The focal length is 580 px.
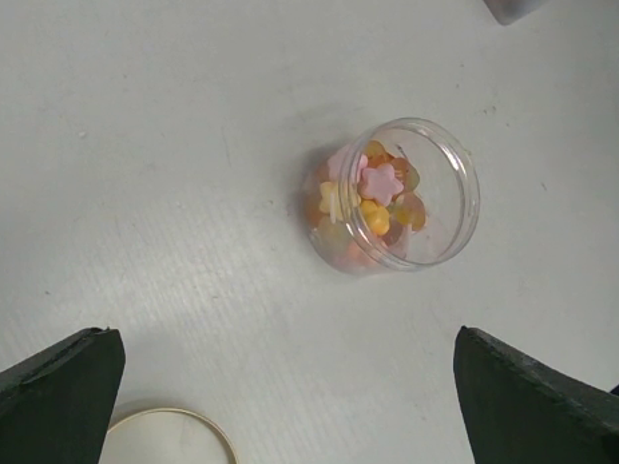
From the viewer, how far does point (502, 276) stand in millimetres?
406

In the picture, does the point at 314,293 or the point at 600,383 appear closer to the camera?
the point at 314,293

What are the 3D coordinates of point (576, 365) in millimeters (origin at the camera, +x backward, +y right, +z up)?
(-429, 198, -99)

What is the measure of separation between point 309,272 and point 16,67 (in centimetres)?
18.7

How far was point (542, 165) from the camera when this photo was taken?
1.433 feet

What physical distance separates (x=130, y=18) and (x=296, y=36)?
98 mm

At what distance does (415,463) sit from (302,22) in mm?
280

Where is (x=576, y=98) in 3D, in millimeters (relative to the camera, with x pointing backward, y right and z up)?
(-462, 207, 103)

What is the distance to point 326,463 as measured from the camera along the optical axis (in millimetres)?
329

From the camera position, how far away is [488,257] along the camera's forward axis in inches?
15.86

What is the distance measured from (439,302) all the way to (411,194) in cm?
8.8

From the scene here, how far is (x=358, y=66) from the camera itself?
14.76 inches

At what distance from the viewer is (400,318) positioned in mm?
364

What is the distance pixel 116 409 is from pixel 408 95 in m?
0.26

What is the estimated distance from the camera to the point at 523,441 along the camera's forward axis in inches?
4.05

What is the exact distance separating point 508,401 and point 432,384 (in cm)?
27.0

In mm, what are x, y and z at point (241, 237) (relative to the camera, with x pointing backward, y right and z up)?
(-325, -38, -3)

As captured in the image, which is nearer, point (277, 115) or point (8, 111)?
point (8, 111)

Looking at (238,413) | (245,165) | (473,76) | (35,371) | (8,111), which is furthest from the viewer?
(473,76)

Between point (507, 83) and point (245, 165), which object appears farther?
point (507, 83)

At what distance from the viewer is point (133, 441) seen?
0.28 m

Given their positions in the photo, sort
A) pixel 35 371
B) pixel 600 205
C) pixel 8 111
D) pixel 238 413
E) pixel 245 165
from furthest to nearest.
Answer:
pixel 600 205 → pixel 245 165 → pixel 238 413 → pixel 8 111 → pixel 35 371

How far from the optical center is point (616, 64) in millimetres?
489
